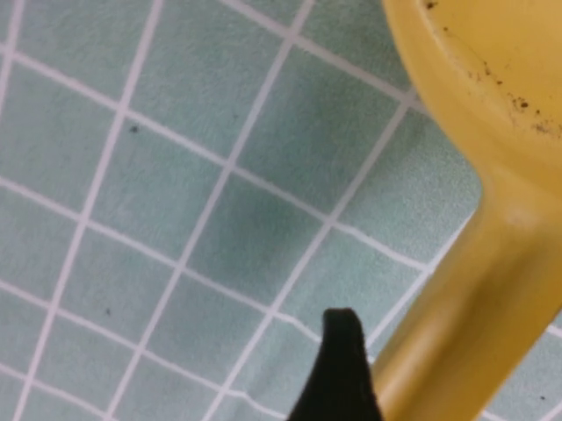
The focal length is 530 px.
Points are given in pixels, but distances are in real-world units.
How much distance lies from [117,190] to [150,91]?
48 millimetres

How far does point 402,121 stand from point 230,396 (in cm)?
16.6

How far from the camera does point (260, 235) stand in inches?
8.76

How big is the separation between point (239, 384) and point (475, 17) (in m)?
0.196

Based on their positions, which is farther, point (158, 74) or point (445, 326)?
point (158, 74)

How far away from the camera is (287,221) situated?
0.711ft

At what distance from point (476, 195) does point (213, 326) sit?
0.132 m

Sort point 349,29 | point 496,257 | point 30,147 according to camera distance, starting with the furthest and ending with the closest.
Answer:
point 30,147
point 349,29
point 496,257

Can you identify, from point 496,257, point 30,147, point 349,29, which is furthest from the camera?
point 30,147

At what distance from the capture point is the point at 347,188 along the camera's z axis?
8.04 inches

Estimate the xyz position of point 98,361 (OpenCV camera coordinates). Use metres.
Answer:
(-0.093, 0.075, 0.278)

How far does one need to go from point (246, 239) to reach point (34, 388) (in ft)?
0.547

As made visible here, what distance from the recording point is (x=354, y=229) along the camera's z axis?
0.213m

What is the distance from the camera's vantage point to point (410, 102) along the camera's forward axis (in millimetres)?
184

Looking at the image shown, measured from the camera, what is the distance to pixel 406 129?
0.189 metres

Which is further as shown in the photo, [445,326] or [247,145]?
[247,145]

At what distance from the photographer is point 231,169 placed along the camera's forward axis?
0.691 feet

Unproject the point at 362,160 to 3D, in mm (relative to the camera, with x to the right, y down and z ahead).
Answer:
(31, -21, 198)

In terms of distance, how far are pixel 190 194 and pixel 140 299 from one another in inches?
2.56

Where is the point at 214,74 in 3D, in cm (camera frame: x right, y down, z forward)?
(-2.3, -5.3, 19.4)

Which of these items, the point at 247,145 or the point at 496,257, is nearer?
the point at 496,257

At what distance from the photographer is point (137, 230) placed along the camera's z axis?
9.18 inches

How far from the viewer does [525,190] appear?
14.4cm
